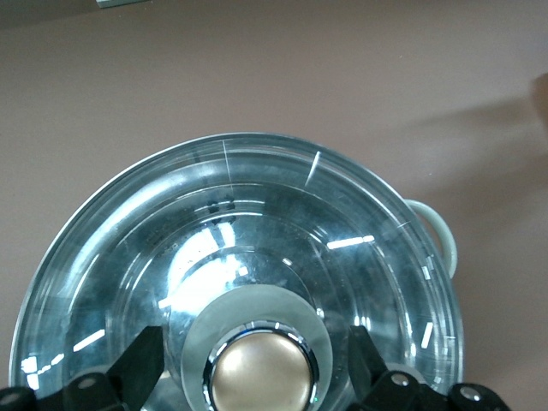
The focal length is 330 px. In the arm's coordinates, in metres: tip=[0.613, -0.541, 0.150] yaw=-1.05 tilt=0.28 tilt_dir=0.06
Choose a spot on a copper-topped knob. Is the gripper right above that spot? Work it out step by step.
Copper-topped knob: at (259, 375)
Spot straight below the gripper: (255, 334)
Error right in the picture ≈ 0.000 m
Error up in the picture ≈ -0.012 m
Picture right, in the arm's axes = (cos(yaw), sin(yaw)) = (cos(-1.05), sin(-1.05)) = (0.498, -0.867)
Picture up, in the arm's axes = (-sin(yaw), cos(yaw)) = (0.867, 0.498)
Move = error right × picture right + error up × picture up = 0.000 × (0.498, -0.867) + (-0.012) × (0.867, 0.498) = (-0.010, -0.006) m
New position = tip + move = (0.613, -0.541) + (-0.010, -0.006) = (0.603, -0.547) m
Distance to move = √((-0.010)² + (-0.006)²) = 0.012 m
Lined up (within 0.02 m)? 0.012 < 0.02, so yes
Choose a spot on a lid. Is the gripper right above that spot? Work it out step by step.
Lid: at (257, 223)
Spot straight below the gripper: (255, 334)
Error right in the picture ≈ 0.003 m
Error up in the picture ≈ 0.059 m
Picture right, in the arm's axes = (cos(yaw), sin(yaw)) = (cos(-1.05), sin(-1.05)) = (0.498, -0.867)
Picture up, in the arm's axes = (-sin(yaw), cos(yaw)) = (0.867, 0.498)
Move = error right × picture right + error up × picture up = 0.003 × (0.498, -0.867) + 0.059 × (0.867, 0.498) = (0.053, 0.027) m
New position = tip + move = (0.613, -0.541) + (0.053, 0.027) = (0.666, -0.514) m
Distance to move = √(0.053² + 0.027²) = 0.059 m
Lined up (within 0.02 m)? 0.059 ≥ 0.02, so no
